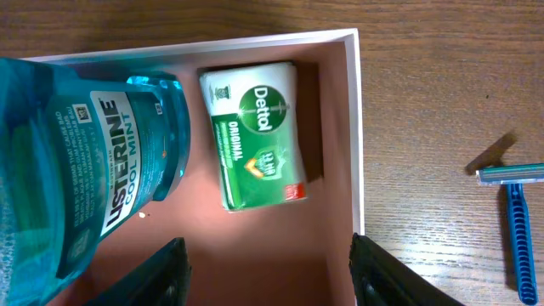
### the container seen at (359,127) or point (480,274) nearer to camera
The container seen at (359,127) is closest.

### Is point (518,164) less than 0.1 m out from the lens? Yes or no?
No

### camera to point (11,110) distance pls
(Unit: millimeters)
Maybe 67 mm.

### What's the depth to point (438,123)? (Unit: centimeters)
About 19.5 cm from the camera.

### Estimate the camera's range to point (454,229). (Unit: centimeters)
Its depth is about 21.0 cm.

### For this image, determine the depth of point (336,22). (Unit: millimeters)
Maybe 183 mm.

